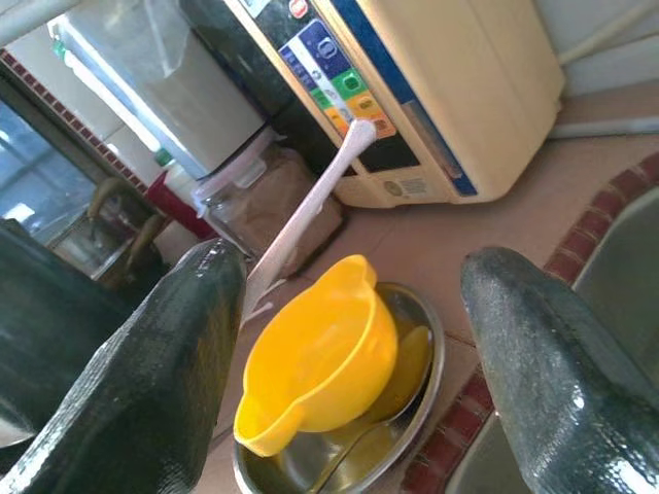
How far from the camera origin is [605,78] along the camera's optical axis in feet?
1.13

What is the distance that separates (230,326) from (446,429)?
0.18 meters

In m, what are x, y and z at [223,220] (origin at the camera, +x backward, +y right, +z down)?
(-0.452, -0.117, -0.021)

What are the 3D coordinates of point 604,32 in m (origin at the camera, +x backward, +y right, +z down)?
(-0.317, 0.211, -0.160)

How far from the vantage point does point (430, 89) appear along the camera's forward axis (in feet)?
0.88

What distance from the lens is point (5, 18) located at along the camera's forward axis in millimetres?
277

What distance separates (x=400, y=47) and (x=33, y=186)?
2.762ft

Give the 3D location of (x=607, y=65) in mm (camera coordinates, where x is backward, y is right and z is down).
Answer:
(-336, 226, -143)

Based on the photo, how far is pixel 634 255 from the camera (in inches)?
10.68

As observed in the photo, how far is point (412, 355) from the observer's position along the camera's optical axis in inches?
9.83

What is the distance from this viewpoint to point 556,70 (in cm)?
34.5

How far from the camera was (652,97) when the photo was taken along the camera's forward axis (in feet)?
1.02

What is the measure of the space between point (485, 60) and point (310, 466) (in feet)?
0.95

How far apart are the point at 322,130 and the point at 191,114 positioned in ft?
0.48

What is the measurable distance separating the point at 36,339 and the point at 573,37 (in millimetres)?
540

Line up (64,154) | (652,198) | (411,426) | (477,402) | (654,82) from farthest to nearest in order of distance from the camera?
1. (64,154)
2. (654,82)
3. (652,198)
4. (477,402)
5. (411,426)

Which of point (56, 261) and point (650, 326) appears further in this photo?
point (56, 261)

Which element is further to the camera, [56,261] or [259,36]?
[56,261]

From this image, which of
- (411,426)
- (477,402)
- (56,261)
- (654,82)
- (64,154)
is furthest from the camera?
(64,154)

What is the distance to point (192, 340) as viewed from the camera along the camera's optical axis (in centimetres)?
6.7

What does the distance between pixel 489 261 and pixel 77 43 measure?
45.9 centimetres

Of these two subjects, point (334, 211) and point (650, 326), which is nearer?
point (650, 326)

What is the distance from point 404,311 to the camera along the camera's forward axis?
279 millimetres
